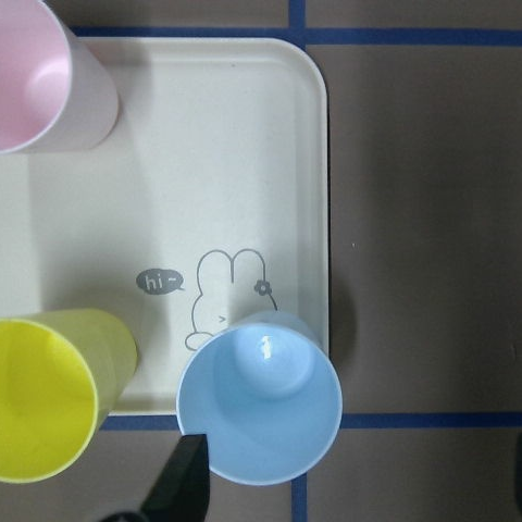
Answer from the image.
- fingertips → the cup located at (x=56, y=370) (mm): 212
